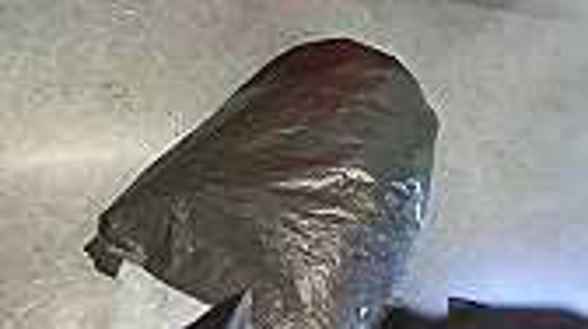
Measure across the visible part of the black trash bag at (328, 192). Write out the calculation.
Physical size ≈ 20.1 cm
Edge pixels: (182, 140), (416, 224)
Apparent size = √((416 − 182)² + (224 − 140)²) = 249 px
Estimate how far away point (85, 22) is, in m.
0.433
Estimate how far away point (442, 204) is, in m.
0.602
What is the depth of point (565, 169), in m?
0.785
